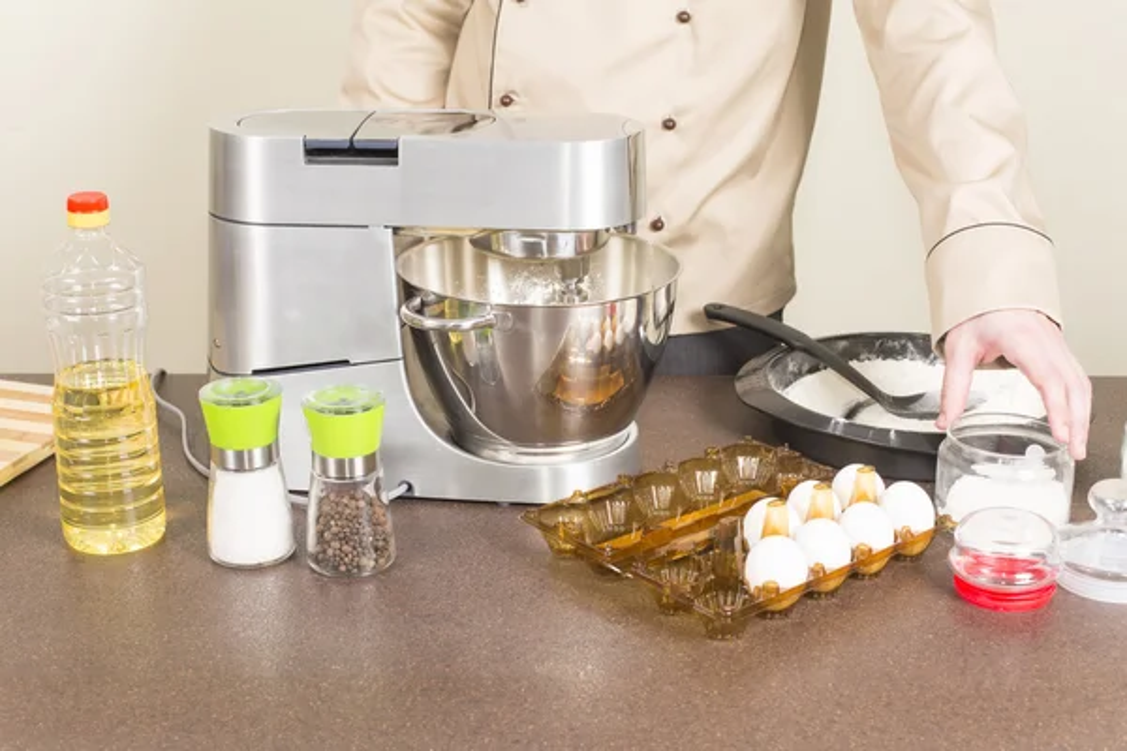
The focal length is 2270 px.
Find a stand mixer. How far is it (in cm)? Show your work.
Position in the image: (446, 288)
Edge pixels: (213, 194), (648, 370)
Apparent size = √((648 - 213)² + (370 - 194)²) = 469 px
Physical size ≈ 37.7 cm
Depth = focal length × physical size / apparent size = 2270 × 37.7 / 469 = 182.5 cm
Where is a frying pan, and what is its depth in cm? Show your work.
Position in the image: (833, 429)
Edge pixels: (741, 368), (938, 445)
Apparent size = √((938 - 741)² + (445 - 368)²) = 212 px
Physical size ≈ 17.9 cm
Depth = focal length × physical size / apparent size = 2270 × 17.9 / 212 = 191.7 cm
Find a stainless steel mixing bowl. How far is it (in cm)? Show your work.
Position in the image: (536, 340)
Edge pixels: (416, 340), (667, 337)
Apparent size = √((667 - 416)² + (340 - 337)²) = 251 px
Physical size ≈ 20.1 cm
Depth = focal length × physical size / apparent size = 2270 × 20.1 / 251 = 181.8 cm
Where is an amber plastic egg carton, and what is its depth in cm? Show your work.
Position in the image: (701, 534)
Edge pixels: (521, 515), (926, 545)
Apparent size = √((926 - 521)² + (545 - 515)²) = 406 px
Physical size ≈ 31.7 cm
Depth = focal length × physical size / apparent size = 2270 × 31.7 / 406 = 177.2 cm
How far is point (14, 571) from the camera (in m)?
1.756
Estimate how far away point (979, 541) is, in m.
1.712
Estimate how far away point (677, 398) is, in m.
2.109
